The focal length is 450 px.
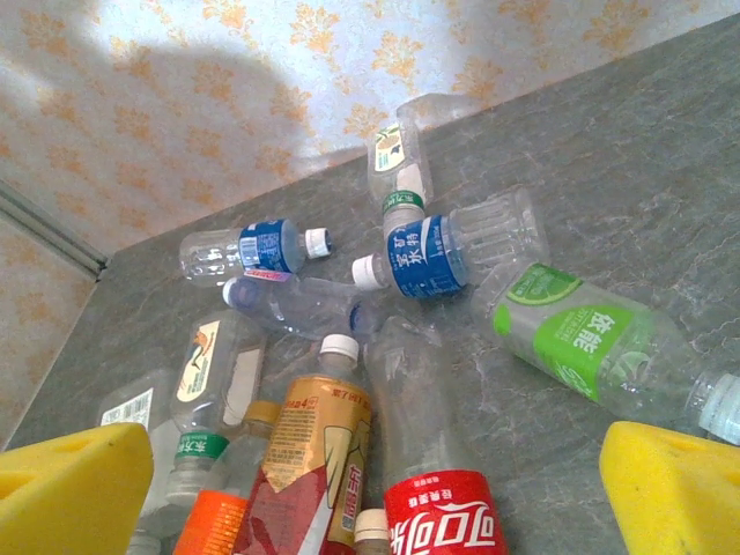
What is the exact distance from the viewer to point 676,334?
0.238 meters

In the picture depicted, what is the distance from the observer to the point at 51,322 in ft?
2.397

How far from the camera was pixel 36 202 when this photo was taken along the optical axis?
2.357 ft

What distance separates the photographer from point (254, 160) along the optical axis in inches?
24.46

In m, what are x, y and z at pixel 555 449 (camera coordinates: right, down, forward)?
(0.113, 0.110, 0.280)

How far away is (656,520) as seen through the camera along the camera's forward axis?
0.254 ft

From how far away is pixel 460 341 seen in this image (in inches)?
14.07

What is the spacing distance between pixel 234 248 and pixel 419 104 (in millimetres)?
275

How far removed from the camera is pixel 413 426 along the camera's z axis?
0.893ft

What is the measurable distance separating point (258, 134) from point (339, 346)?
0.358m

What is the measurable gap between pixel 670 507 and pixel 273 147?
0.598m

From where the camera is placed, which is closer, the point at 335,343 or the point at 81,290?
the point at 335,343

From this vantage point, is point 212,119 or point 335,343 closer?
point 335,343

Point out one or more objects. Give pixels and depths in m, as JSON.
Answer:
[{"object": "red-labelled bottle", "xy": [439, 513], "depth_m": 0.230}]

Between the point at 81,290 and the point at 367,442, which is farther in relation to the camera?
the point at 81,290

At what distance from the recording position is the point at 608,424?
0.275 metres

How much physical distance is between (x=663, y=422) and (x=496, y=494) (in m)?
0.106

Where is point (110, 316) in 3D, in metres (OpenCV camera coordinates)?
(-0.378, 0.061, 0.643)
